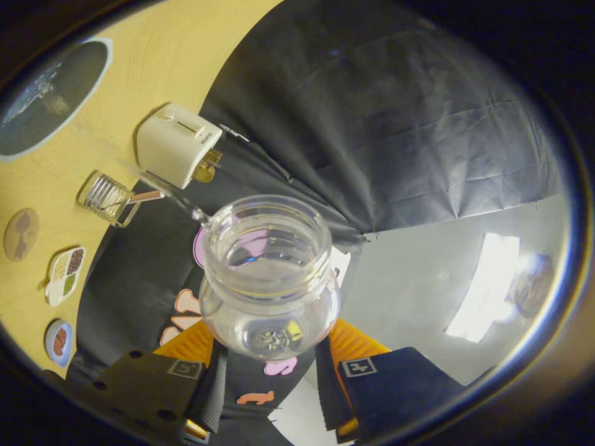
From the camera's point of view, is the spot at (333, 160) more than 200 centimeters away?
nope

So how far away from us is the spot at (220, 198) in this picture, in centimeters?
85.9 centimeters

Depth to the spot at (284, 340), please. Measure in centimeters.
8.9 centimeters

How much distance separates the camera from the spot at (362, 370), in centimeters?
6.0 centimeters

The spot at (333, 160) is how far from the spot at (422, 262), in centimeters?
122.5 centimeters

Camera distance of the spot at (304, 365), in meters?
0.959 meters

